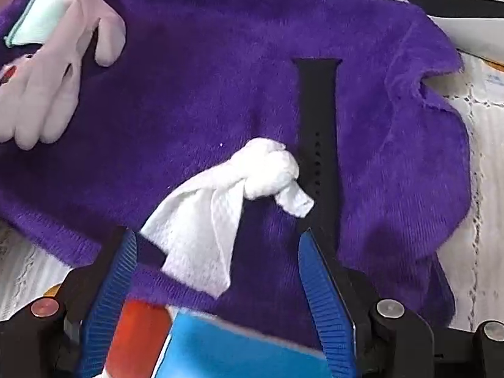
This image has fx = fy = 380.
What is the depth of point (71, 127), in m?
0.243
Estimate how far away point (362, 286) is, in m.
0.085
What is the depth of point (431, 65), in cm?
17.7
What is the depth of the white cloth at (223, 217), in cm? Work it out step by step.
Actual size ~ 8.1 cm
Endpoints: (166, 272), (291, 154)
Apparent size = sqrt((291 - 166)**2 + (272 - 154)**2) = 172 px
Distance from the camera = focal length * actual size / apparent size = 380 * 8.1 / 172 = 17.9 cm
